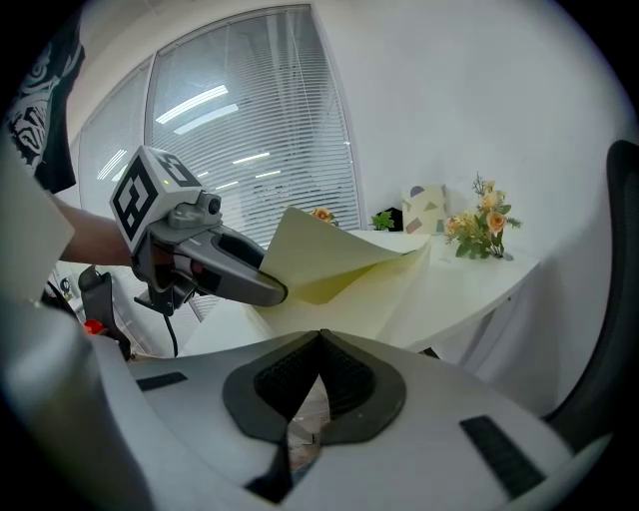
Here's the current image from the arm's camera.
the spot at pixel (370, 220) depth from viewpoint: 711 millimetres
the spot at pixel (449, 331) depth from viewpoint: 152 millimetres
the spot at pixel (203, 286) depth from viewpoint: 107 millimetres
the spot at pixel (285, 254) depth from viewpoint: 128 millimetres
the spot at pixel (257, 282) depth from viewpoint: 118 millimetres
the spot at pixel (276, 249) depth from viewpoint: 124 millimetres
